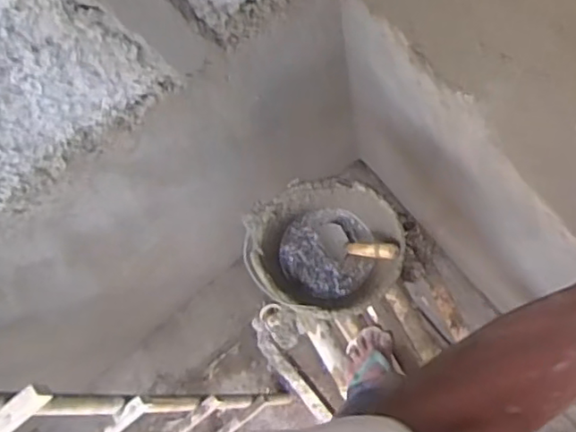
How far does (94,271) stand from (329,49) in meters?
0.887

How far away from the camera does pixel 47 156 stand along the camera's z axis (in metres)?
1.112

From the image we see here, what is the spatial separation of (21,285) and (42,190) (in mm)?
413

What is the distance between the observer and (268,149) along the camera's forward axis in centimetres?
181.7

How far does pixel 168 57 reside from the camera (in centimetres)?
109.5

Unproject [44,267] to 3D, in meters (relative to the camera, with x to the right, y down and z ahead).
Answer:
(-0.579, 0.126, 1.498)

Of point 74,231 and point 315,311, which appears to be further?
point 74,231

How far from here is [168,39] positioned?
1.029 metres

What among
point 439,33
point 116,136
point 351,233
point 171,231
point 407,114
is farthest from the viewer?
point 171,231

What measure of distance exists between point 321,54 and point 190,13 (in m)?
0.520

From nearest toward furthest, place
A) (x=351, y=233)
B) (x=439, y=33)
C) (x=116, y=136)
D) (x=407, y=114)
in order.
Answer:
(x=439, y=33), (x=116, y=136), (x=351, y=233), (x=407, y=114)

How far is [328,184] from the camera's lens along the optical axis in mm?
1315

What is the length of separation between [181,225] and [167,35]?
1.006 m

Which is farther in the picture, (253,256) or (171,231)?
(171,231)

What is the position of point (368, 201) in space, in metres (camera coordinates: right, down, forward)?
(0.175, -0.030, 1.309)

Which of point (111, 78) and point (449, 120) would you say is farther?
point (449, 120)

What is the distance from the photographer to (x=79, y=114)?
1.075 m

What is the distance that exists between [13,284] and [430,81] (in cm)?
104.0

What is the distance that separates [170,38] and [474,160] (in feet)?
2.355

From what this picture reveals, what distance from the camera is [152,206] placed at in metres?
1.671

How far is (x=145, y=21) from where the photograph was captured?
93.7 centimetres

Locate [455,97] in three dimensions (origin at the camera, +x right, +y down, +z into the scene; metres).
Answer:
(0.321, -0.226, 1.164)

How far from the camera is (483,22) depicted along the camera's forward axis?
2.696 feet
